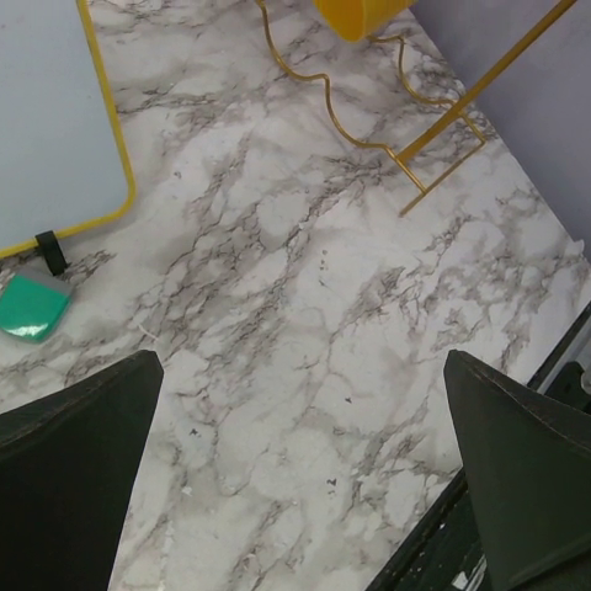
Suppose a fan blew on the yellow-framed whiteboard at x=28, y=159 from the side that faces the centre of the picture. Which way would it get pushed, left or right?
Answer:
left
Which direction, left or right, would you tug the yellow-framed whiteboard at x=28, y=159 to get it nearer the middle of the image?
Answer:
right
